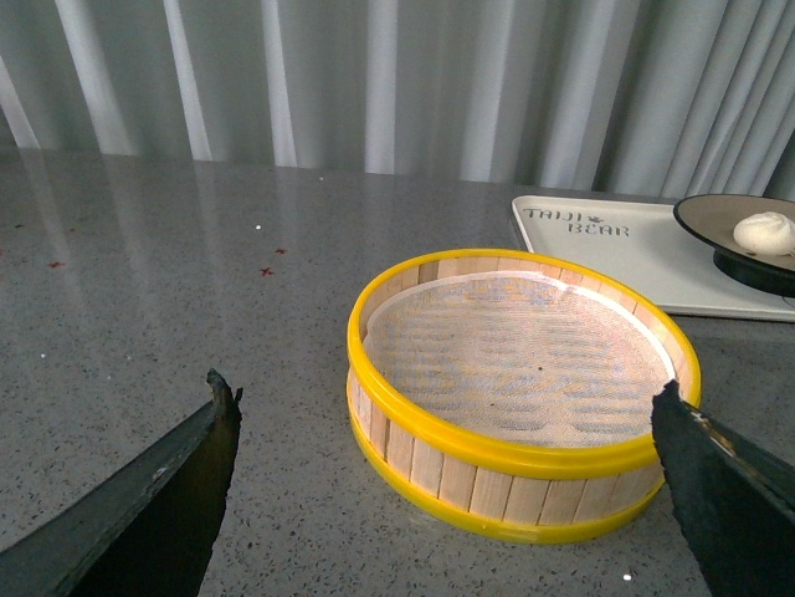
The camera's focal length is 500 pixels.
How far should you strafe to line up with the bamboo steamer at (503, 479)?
Best guess: 44 mm to the right.
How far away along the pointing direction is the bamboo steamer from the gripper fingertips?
Roughly 90 mm ahead of the tips.
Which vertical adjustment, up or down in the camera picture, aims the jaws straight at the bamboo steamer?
Head down to aim at the bamboo steamer.
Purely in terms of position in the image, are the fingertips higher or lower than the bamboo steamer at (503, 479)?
The fingertips are higher in the image.
